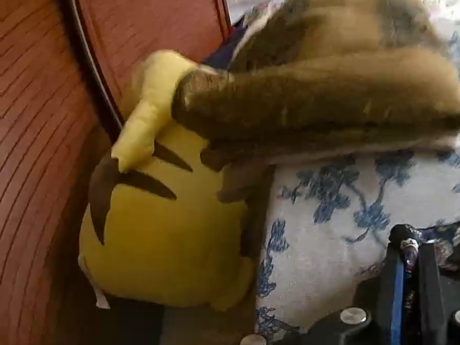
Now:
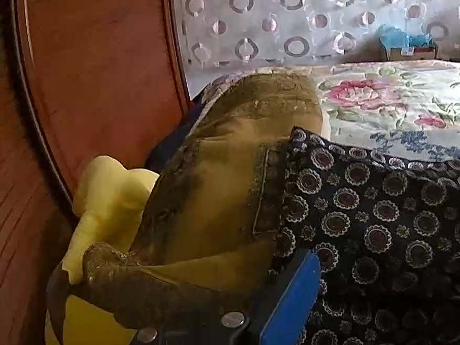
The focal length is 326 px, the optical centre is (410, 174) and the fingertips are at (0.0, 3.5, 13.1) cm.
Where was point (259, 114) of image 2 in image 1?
out of view
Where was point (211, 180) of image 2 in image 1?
[332, 18]
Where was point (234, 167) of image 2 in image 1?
[354, 11]
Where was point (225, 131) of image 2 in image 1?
out of view
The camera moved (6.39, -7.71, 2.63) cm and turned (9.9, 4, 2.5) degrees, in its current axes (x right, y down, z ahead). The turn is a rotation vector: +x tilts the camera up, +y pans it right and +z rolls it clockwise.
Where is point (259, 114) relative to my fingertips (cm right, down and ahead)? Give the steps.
In image 1: out of view, so can't triangulate
Estimated depth ≈ 27.5 cm
Right of the camera ≈ -13.9 cm
Down from the camera ≈ -5.6 cm
Offset = (right, down, depth) - fingertips = (-13.9, -5.6, 27.5) - (0.0, 3.5, 13.1) = (-13.9, -9.1, 14.4) cm
Is that point where the fingertips would close? no
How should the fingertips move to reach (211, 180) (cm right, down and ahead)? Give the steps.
In image 1: (332, 18)
Lens distortion: too large to triangulate
Estimated depth ≈ 19.7 cm
Right of the camera ≈ -13.9 cm
Down from the camera ≈ 0.4 cm
Offset = (right, down, depth) - fingertips = (-13.9, 0.4, 19.7) - (0.0, 3.5, 13.1) = (-13.9, -3.1, 6.6) cm
Is that point where the fingertips would close? no
